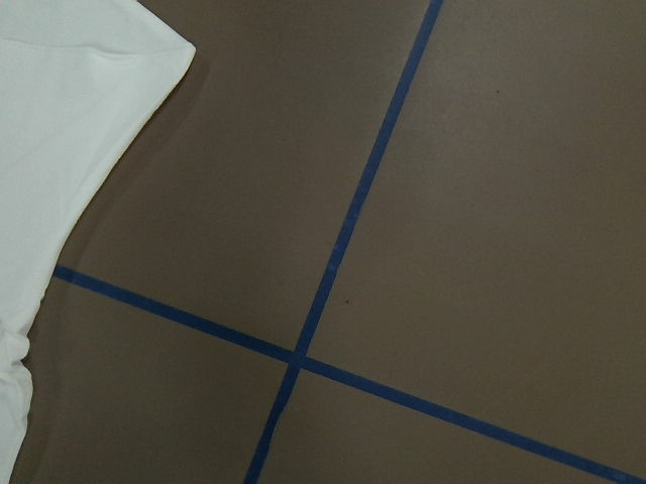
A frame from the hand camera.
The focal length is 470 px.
The spot at pixel (x=94, y=40) is at a depth of 0.375 m.
The spot at pixel (x=568, y=184) appears at a camera distance of 0.388 m.
Measured point to point, the spot at pixel (x=568, y=184) and the spot at pixel (x=339, y=451) are 0.287 m apart.
The spot at pixel (x=487, y=67) appears at a camera distance of 0.390 m.
From where the picture was taken, the spot at pixel (x=522, y=132) is about 0.388 m away.
The distance from the camera to the spot at pixel (x=339, y=451) comes out to 0.366 m.
